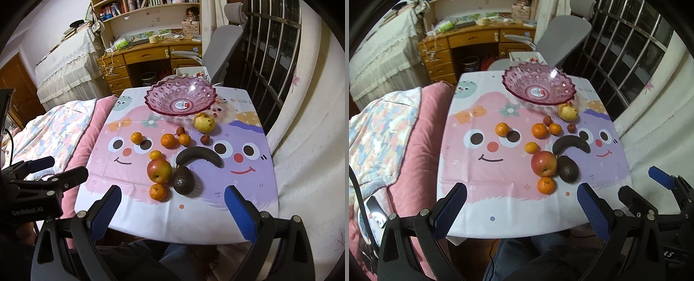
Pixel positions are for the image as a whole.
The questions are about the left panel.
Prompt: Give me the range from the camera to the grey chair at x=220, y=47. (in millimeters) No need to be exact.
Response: 583

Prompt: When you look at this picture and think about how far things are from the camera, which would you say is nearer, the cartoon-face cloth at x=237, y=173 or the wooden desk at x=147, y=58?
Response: cartoon-face cloth

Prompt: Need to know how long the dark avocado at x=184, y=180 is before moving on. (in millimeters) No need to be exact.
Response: 75

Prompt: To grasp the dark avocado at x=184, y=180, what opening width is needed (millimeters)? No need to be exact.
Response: 52

